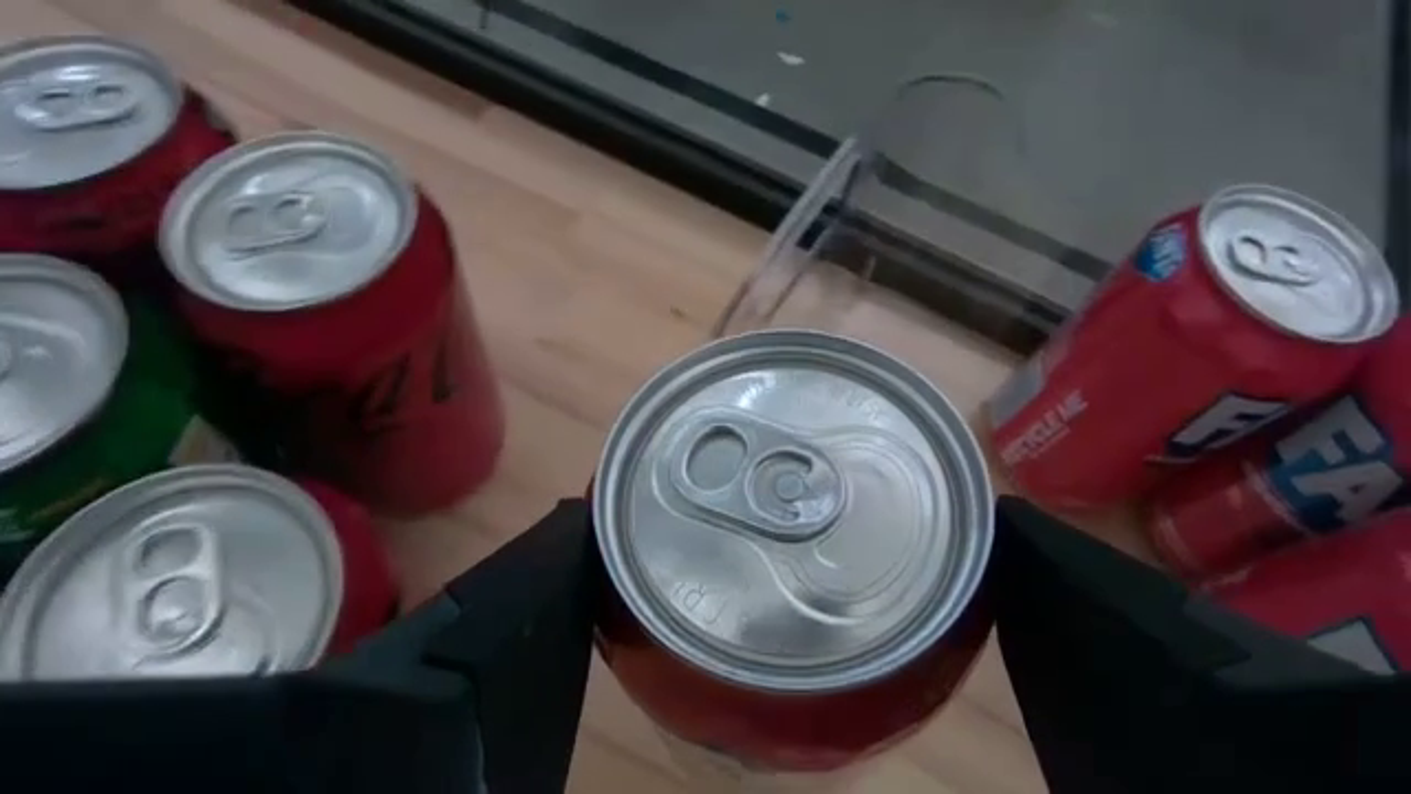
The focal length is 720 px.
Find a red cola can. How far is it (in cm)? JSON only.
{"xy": [796, 506], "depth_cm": 9.7}
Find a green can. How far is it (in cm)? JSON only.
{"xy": [100, 420], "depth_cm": 14.4}
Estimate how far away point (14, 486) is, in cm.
13.5
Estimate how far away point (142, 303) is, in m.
0.16
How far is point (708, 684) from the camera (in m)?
0.09
